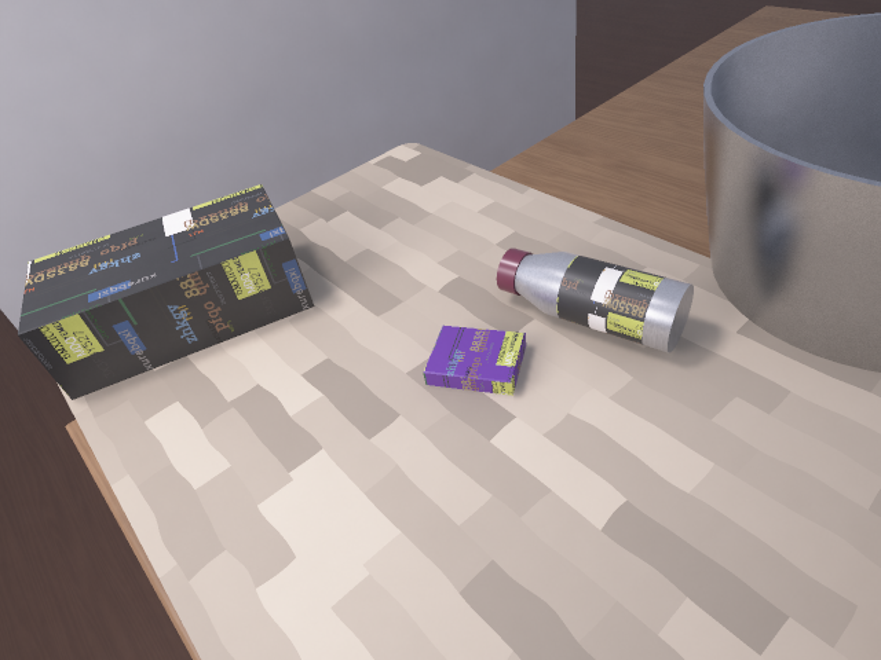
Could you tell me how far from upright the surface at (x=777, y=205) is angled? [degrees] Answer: 9
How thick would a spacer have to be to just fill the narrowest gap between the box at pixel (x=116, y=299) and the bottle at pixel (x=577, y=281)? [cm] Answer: 13.7
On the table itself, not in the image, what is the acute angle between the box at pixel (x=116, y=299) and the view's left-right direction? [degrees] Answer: 25
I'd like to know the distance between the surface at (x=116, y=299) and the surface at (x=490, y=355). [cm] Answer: 23.9
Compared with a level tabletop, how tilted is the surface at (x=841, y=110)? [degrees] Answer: 80
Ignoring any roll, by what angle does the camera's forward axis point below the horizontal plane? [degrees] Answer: 42
